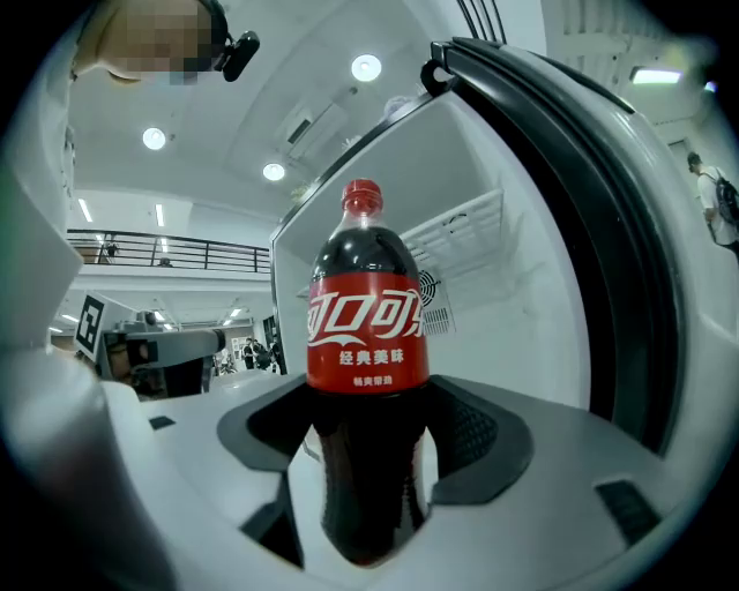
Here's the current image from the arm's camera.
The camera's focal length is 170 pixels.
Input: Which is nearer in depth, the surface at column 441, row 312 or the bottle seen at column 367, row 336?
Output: The bottle seen at column 367, row 336
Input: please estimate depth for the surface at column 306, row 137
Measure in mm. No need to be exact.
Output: 2907 mm
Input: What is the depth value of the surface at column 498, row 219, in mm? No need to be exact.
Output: 174 mm
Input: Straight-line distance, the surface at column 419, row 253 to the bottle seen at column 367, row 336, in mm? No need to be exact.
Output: 206 mm
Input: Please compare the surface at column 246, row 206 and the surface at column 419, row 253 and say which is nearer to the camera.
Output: The surface at column 419, row 253
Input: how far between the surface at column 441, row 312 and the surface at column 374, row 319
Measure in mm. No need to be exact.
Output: 275 mm
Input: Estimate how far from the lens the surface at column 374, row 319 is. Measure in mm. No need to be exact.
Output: 80 mm
